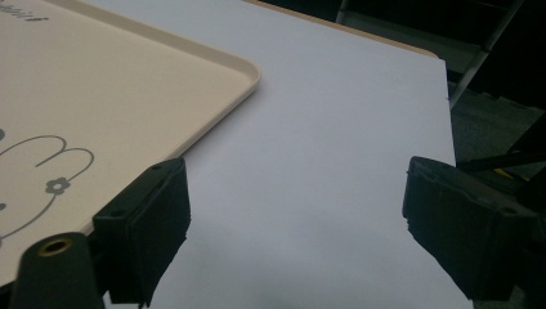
- Estimate the distance between the camera and the point at (268, 156). Measure in mm. Tell me briefly.
- 199 millimetres, roughly.
- Checking: how far is the point at (441, 50) from my camera right now in mm? Answer in a sentence.
- The depth is 1430 millimetres.
- Can you tell if the point at (47, 77) is closer to the camera than the point at (327, 49)? (yes/no)
- Yes
- The point at (313, 119) — depth in mm? Tell me briefly.
- Approximately 242 millimetres.
- The point at (231, 22) is less than 590 millimetres from camera, true? (yes/no)
- Yes
- Let me know the depth of the point at (478, 86). Measure in mm. Tell me briefly.
- Somewhere near 1747 millimetres.
